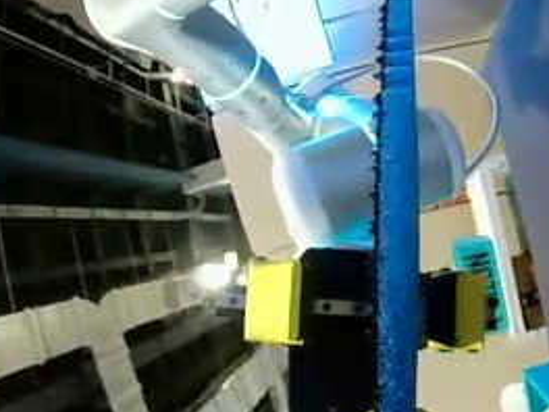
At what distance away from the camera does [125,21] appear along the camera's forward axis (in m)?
0.448

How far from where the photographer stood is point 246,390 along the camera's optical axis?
278.15 inches

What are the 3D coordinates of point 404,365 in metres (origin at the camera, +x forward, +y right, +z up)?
(0.069, 0.021, -0.027)

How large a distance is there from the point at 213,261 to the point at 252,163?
16.930 ft

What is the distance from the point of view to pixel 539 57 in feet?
1.895

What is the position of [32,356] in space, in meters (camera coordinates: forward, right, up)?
(4.185, -2.825, -1.523)

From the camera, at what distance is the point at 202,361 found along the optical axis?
646.6 cm

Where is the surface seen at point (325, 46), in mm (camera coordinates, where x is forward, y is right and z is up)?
(1915, 200, 726)

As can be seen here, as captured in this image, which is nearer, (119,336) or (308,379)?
(308,379)

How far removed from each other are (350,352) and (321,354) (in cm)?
1.5

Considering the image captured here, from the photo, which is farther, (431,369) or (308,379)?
(431,369)

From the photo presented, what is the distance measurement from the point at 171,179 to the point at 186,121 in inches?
44.75

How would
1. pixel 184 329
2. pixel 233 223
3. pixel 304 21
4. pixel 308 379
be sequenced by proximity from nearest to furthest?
pixel 308 379
pixel 304 21
pixel 184 329
pixel 233 223

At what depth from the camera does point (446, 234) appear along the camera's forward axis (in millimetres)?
2140

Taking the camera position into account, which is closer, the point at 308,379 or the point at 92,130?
the point at 308,379

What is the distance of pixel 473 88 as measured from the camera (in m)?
1.988

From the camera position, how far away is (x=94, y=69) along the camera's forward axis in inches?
232.73

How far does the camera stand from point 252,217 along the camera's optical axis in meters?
2.408

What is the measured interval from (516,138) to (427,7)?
1569mm

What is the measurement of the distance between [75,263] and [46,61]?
8.723ft

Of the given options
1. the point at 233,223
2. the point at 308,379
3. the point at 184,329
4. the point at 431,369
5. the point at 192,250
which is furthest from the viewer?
the point at 233,223

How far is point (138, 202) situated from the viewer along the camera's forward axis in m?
6.288

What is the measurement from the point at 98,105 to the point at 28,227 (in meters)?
2.078
